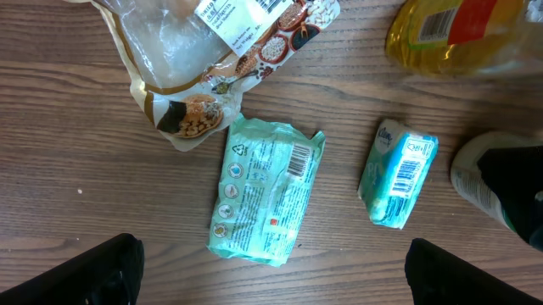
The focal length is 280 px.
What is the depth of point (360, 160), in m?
0.244
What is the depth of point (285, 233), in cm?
23.9
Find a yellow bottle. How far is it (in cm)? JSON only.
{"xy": [455, 37], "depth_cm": 13.7}
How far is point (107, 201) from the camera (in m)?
0.250
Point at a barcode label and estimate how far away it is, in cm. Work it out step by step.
Position in the image: (300, 156)
Endpoints: (294, 175), (304, 145)
Size in pixels = √((304 - 294)² + (175 - 145)²) = 32 px
Real size ≈ 2.5 cm
Depth = focal length × real size / size in pixels = 280 × 2.5 / 32 = 21.9 cm
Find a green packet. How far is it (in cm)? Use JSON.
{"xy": [272, 157], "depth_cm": 21.7}
